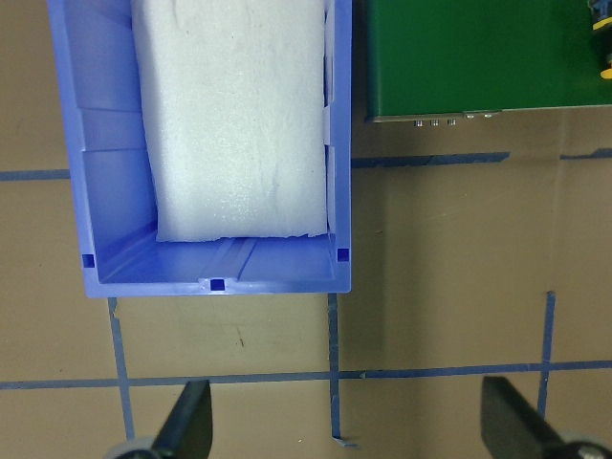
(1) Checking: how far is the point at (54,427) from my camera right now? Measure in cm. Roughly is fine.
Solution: 52cm or so.
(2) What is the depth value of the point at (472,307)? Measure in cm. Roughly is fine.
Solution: Estimated at 49cm.
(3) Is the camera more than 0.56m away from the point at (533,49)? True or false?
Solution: False
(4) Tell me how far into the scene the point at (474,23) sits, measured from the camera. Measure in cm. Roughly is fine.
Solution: I'd estimate 36cm.
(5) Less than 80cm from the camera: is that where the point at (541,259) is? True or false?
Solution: True
